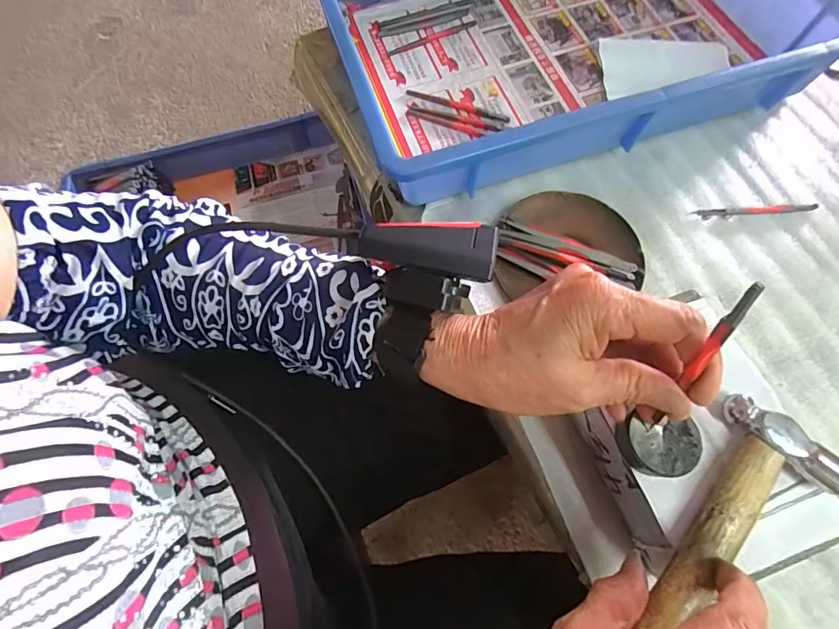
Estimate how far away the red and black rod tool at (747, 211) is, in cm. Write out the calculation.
Edges: (691, 215), (818, 207)
Physical size across the line of sight ~ 10.6 cm
Size in the image = sqrt((818 - 691)**2 + (215 - 207)**2) = 127 px
Focal length ~ 450 px
Distance from the camera = focal length * physical size / size in the image = 450 * 10.6 / 127 = 37.6 cm
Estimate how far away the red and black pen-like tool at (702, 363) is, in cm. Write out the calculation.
Edges: (758, 282), (654, 424)
Physical size across the line of sight ~ 7.8 cm
Size in the image = sqrt((758 - 654)**2 + (424 - 282)**2) = 176 px
Distance from the camera = focal length * physical size / size in the image = 450 * 7.8 / 176 = 19.9 cm
